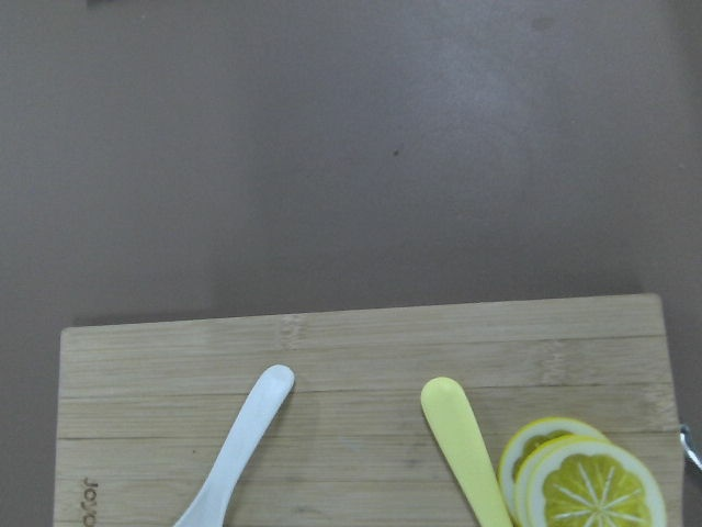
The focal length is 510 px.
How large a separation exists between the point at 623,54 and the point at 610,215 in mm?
93

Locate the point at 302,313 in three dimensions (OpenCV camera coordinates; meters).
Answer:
(-0.029, 0.030, 0.293)

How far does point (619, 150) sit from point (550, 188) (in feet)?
0.136

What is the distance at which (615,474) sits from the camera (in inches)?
8.77

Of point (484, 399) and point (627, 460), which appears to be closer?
point (627, 460)

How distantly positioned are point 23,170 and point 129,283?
11.7 cm

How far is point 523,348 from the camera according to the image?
0.829 ft

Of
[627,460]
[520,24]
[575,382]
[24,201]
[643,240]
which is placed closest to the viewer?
[627,460]

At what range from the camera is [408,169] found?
0.295m

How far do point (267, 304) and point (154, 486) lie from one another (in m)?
0.115

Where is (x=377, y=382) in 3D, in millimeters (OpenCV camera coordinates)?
(13, 63, 263)

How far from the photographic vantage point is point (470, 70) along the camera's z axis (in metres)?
0.297

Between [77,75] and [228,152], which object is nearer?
[228,152]

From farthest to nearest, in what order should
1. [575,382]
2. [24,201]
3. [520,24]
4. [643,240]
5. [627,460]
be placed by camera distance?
[24,201] > [520,24] > [643,240] > [575,382] > [627,460]

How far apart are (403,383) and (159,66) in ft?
0.844

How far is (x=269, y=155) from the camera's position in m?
0.312

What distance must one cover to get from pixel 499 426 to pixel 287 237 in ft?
0.509

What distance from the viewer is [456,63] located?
0.983 feet

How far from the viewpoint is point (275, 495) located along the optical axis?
26.3 cm

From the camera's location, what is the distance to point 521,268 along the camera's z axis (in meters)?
0.275

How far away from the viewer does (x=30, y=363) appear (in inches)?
12.57

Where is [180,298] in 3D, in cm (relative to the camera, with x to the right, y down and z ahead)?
(-10.4, 2.2, 30.8)

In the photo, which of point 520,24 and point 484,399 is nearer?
point 484,399
